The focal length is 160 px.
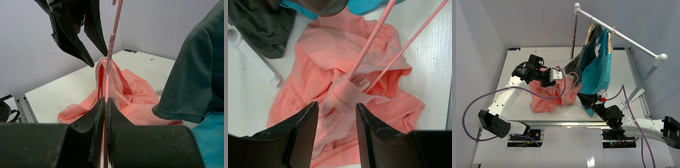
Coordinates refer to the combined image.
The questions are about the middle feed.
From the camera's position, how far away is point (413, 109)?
0.32 m

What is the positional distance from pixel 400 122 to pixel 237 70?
0.47 metres

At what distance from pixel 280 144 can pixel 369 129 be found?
0.04 meters

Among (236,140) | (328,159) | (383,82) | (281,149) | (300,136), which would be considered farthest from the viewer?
(328,159)

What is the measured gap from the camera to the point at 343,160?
0.38 m

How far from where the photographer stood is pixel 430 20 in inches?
12.53

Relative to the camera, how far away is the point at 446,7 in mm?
309

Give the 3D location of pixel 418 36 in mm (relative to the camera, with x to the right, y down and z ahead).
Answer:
(163, -99, 326)

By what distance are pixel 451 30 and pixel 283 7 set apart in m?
0.37

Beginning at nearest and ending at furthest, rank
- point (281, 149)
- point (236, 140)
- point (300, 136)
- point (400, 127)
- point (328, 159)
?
point (236, 140) < point (281, 149) < point (300, 136) < point (400, 127) < point (328, 159)

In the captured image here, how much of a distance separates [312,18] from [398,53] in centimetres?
22.9

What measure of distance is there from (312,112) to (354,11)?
0.29 meters

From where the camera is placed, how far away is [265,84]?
442 millimetres

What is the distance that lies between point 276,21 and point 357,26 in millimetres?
205

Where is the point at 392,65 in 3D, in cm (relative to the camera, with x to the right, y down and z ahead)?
(8.9, -3.2, 26.6)

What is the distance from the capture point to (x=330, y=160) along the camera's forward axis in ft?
1.31

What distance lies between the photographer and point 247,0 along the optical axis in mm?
413

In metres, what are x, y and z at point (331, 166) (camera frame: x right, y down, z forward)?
(-0.021, 0.211, 0.396)

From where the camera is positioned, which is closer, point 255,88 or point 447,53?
point 447,53

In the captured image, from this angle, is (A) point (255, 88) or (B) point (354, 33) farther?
(A) point (255, 88)

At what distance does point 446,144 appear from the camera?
0.105 feet

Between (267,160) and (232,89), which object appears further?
(232,89)

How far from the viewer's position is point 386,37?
1.012 feet
